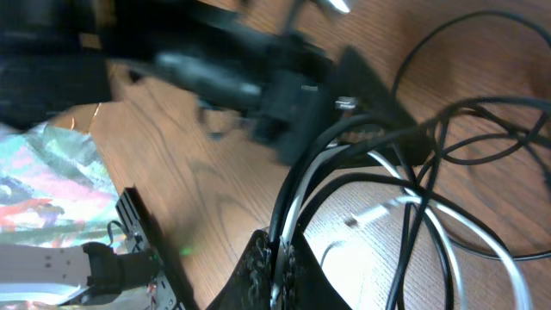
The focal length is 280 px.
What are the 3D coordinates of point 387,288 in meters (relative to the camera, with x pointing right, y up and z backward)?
(0.127, -0.150, -0.307)

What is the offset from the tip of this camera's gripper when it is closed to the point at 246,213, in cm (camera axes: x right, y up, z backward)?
(-4.1, -6.0, -34.6)

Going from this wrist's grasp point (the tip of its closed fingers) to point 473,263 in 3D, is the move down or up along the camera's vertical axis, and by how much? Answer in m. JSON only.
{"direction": "down", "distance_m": 0.071}

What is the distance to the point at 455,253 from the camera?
0.903 feet

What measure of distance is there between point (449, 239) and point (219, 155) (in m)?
0.360

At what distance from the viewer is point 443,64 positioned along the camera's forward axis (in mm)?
305

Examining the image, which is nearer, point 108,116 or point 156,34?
point 156,34

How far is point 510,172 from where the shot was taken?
259 millimetres

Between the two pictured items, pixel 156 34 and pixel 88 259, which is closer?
pixel 156 34

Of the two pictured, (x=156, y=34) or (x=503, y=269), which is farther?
(x=503, y=269)

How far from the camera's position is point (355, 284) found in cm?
32.7

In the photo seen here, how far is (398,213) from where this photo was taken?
31.1 cm

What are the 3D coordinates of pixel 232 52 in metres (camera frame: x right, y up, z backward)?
(-0.024, 0.062, -0.170)

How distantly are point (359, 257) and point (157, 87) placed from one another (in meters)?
0.572

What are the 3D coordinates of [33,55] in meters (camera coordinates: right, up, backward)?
(-0.111, 0.046, -0.128)

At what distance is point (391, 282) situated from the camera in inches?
11.99

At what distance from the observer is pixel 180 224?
534 millimetres

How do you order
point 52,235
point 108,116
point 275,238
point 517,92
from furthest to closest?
point 52,235 > point 108,116 > point 517,92 > point 275,238

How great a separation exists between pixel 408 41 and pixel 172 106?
0.470 meters

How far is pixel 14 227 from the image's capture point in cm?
91.6

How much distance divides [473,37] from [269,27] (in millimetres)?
294

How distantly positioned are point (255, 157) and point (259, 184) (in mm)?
45

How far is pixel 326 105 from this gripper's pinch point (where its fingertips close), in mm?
81

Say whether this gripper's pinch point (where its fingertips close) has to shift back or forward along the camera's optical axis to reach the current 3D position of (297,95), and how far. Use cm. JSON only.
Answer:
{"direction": "forward", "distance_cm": 6.3}

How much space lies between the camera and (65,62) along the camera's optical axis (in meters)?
0.136

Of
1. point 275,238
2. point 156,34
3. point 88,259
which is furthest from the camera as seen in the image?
point 88,259
